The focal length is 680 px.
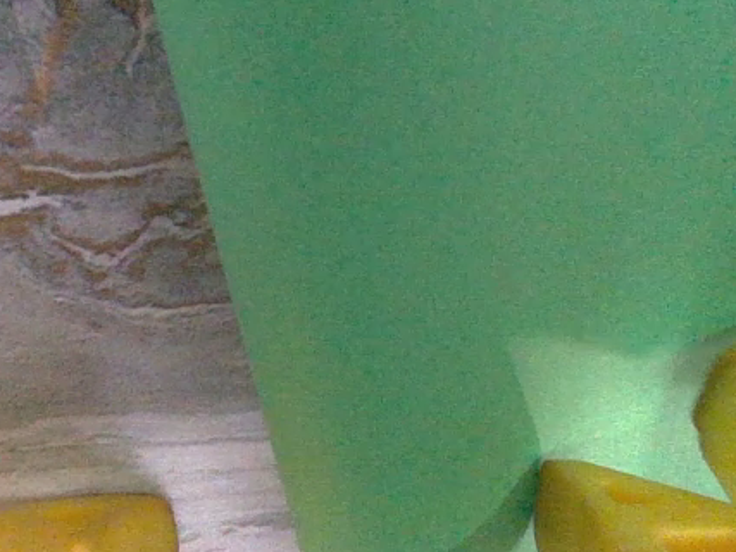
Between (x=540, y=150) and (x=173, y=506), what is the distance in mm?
64

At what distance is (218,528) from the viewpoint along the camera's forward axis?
9.4 centimetres

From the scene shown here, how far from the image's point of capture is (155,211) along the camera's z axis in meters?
0.066

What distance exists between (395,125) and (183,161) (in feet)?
0.069

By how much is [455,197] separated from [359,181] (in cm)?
1.1

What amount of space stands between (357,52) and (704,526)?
60 mm

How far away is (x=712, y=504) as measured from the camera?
78mm

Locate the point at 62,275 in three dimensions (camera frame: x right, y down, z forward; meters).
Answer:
(-0.031, 0.000, 0.066)

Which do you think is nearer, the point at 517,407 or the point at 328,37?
the point at 328,37

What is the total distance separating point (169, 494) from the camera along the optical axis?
0.287ft

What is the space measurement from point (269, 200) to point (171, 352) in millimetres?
22

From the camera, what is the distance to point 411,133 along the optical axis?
0.222ft

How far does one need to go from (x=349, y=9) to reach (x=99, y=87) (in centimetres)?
2.3

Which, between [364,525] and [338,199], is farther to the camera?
[364,525]

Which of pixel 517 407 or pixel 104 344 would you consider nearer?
pixel 104 344

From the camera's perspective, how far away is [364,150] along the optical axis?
0.220ft

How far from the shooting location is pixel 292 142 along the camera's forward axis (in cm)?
6.5

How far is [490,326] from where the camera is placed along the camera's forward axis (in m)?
0.084

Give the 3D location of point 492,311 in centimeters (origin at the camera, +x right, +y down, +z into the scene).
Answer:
(1.5, 0.4, 8.3)

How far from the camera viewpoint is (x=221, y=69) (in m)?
0.060

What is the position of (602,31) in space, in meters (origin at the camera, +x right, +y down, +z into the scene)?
(0.024, -0.025, 0.069)
